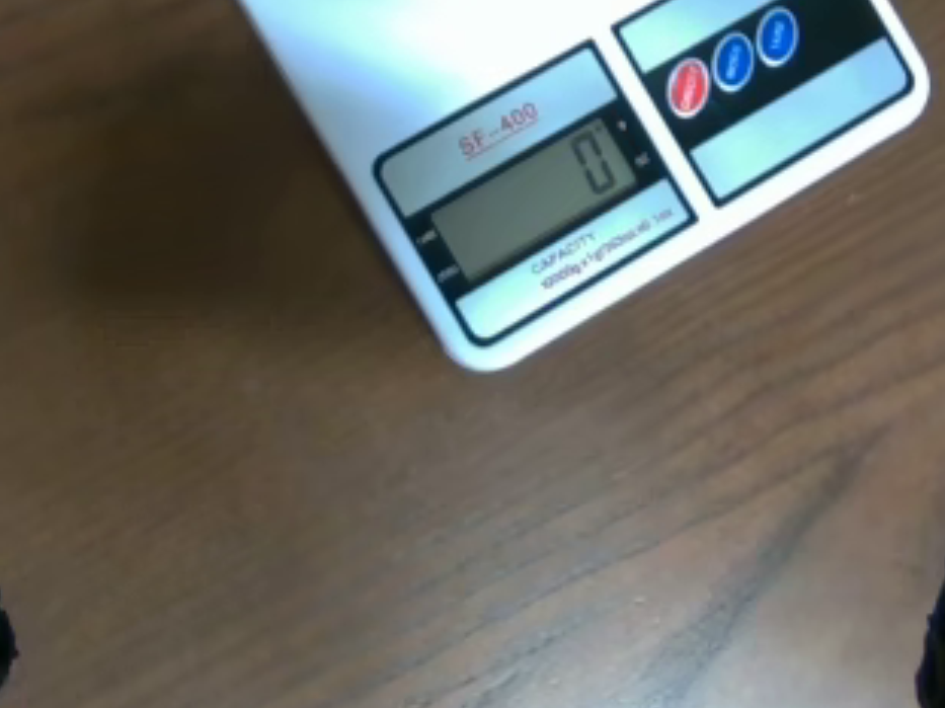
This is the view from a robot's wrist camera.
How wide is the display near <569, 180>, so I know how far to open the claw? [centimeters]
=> 1.9 centimeters
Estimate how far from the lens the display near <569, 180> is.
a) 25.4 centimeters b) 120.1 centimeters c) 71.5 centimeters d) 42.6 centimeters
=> a
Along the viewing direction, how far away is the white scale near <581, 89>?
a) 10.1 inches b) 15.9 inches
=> a
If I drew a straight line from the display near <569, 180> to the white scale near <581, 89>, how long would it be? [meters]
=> 0.024 meters
